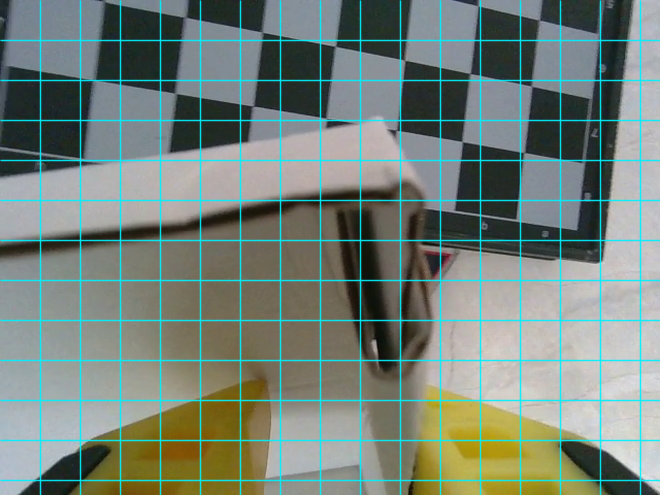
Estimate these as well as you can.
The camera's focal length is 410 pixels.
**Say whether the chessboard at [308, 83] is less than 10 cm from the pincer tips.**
No

